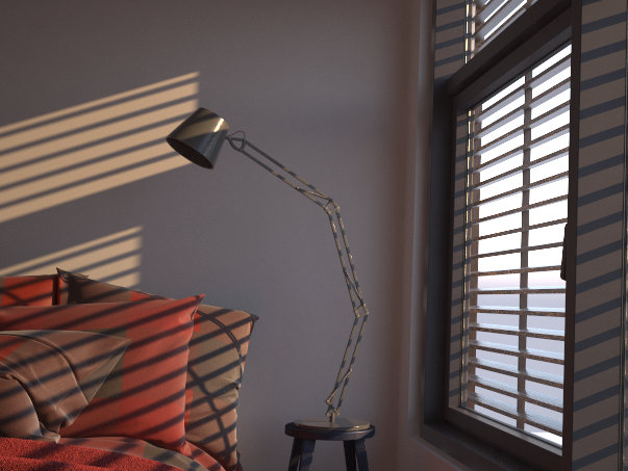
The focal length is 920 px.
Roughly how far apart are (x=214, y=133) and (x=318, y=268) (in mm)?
858

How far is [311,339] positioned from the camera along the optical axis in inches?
151

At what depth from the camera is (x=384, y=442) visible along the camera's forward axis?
12.6 ft

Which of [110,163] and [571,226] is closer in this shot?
[571,226]

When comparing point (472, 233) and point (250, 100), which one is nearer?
point (472, 233)

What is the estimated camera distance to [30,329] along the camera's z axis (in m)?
3.14

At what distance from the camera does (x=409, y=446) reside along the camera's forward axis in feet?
11.8

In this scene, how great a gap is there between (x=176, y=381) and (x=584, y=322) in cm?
142

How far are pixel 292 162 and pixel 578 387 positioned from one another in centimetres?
196

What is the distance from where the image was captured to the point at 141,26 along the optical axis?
12.6 feet

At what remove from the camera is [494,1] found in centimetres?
336

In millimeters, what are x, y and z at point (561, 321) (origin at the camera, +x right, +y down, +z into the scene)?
(704, 246, 2568)

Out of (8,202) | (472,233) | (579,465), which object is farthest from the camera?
(8,202)

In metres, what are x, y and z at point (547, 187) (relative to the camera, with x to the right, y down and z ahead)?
(0.70, -0.14, 2.73)

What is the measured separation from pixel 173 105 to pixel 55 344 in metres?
1.30

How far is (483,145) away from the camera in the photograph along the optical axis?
3.40 metres

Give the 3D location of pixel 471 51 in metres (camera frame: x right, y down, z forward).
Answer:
(0.62, -0.73, 3.63)

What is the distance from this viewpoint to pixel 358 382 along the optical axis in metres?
3.84

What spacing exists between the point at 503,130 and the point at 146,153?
1466mm

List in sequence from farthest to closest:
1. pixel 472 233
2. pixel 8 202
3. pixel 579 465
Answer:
pixel 8 202, pixel 472 233, pixel 579 465

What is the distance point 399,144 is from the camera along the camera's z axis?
392 cm

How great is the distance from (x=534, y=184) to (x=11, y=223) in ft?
6.75

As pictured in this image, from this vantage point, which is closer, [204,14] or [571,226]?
[571,226]
